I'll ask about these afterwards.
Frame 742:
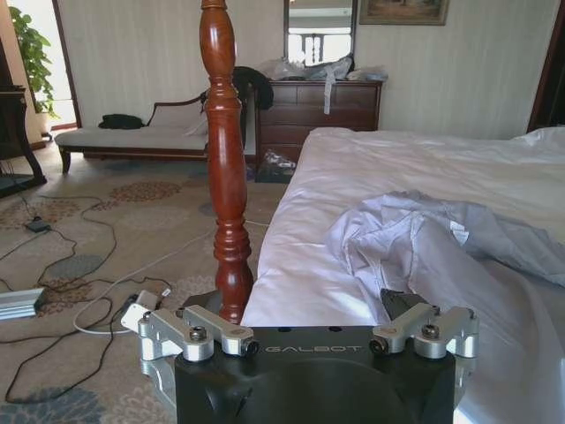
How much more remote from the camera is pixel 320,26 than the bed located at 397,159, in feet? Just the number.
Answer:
7.1
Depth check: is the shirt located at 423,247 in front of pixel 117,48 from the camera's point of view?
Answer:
Yes.
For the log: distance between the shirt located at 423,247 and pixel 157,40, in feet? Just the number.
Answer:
13.2
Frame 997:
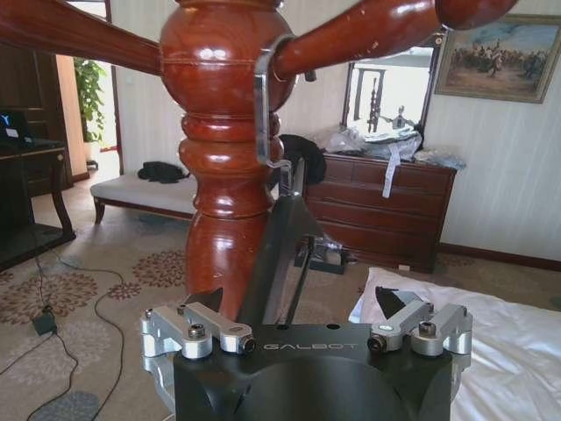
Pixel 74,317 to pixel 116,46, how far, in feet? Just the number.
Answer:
7.4
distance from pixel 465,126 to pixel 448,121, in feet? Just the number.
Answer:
0.5
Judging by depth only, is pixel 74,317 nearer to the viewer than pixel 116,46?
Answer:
No.
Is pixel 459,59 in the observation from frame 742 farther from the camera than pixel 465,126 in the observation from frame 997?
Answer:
Yes.
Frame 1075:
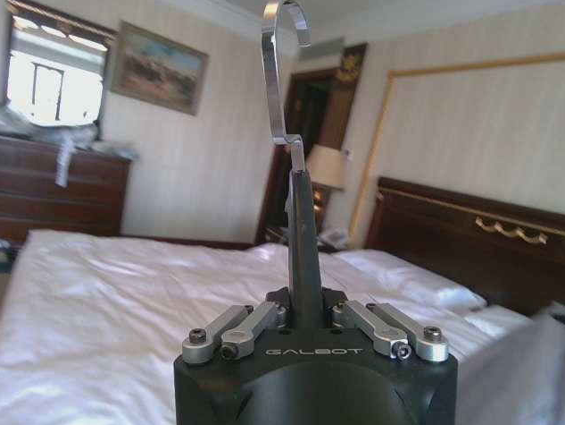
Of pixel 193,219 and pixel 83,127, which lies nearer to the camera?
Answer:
pixel 83,127
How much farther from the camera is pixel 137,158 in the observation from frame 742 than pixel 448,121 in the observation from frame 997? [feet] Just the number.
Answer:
2.2
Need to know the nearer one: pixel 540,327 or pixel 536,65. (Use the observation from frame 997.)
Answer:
pixel 540,327
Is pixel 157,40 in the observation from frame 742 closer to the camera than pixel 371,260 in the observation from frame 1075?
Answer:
No.
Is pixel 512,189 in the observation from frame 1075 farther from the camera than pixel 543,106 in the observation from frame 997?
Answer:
No.
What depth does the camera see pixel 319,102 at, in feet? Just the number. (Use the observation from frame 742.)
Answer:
10.6
